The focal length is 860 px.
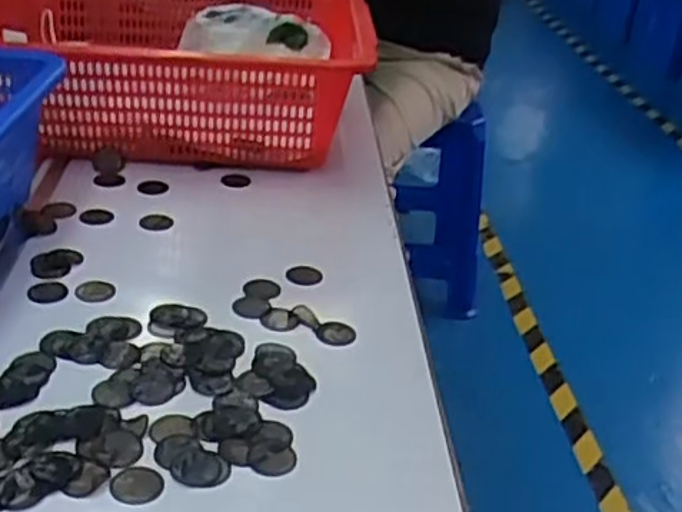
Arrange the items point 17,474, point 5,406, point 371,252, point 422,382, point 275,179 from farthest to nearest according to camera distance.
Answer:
point 275,179, point 371,252, point 422,382, point 5,406, point 17,474

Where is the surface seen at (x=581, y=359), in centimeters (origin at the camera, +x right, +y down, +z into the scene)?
(51.0, 22.1, 184.4)

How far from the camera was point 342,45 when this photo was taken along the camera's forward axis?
928mm

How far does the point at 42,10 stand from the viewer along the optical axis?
883 millimetres

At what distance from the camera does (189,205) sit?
751 millimetres

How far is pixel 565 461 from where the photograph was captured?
61.38 inches

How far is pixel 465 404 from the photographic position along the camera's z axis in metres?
1.704

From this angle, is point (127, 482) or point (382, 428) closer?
point (127, 482)

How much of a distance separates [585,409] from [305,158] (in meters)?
1.103

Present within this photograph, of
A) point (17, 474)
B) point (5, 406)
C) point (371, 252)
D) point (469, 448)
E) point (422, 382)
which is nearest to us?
point (17, 474)

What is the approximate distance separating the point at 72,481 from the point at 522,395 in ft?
4.543

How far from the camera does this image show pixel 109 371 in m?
0.525

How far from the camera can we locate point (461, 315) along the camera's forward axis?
1909 mm

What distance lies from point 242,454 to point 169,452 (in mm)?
41

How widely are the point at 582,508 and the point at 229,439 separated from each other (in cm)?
112.0

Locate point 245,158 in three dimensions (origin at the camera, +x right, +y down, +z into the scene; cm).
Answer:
(-8.8, -9.0, 79.0)

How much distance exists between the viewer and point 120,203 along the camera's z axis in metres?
0.738

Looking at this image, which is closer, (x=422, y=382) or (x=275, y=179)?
(x=422, y=382)

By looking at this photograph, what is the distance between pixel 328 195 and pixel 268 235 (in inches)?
2.96

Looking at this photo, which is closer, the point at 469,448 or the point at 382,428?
the point at 382,428

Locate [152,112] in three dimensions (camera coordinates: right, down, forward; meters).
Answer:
(-0.165, -0.125, 0.748)

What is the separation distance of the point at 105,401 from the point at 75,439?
0.118 feet

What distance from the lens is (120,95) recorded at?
72.9 centimetres
